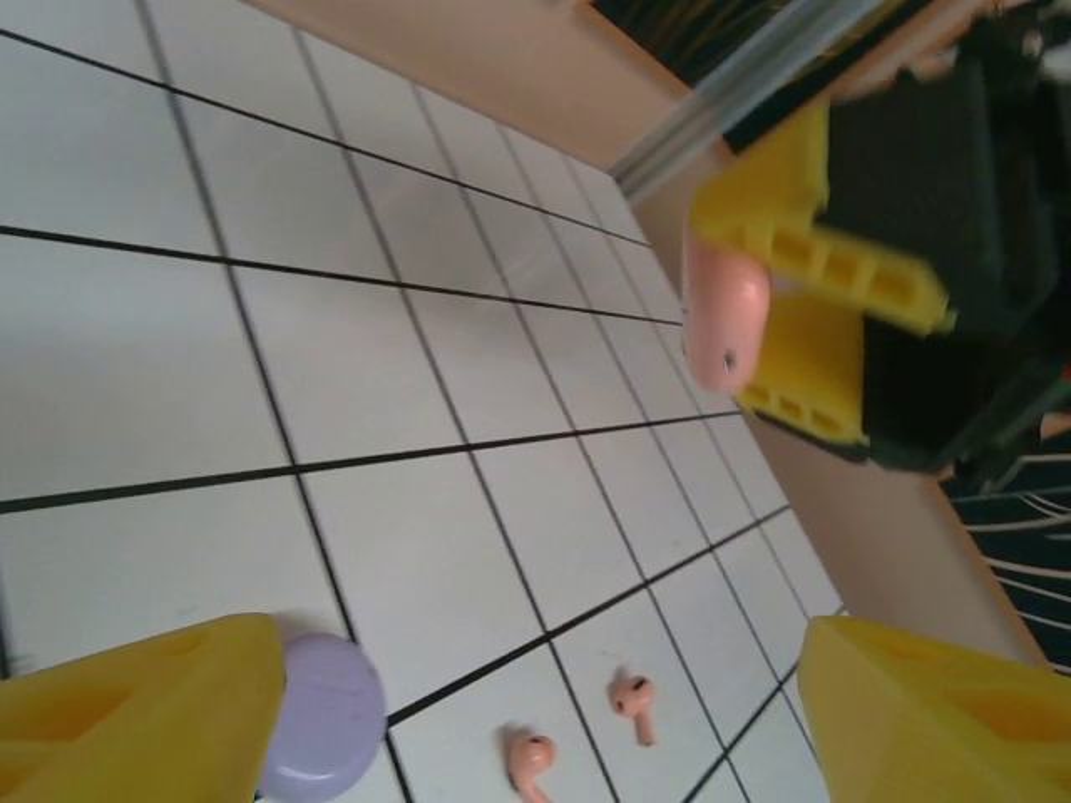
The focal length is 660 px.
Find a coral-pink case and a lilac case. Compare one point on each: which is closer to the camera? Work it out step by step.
Coral-pink case: at (728, 318), depth ≈ 17.6 cm
Lilac case: at (322, 720), depth ≈ 19.9 cm
Comparison: 17.6 < 19.9
Closer to the camera: coral-pink case
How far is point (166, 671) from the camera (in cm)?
7.3
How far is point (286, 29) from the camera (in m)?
0.410
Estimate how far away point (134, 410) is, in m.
0.226
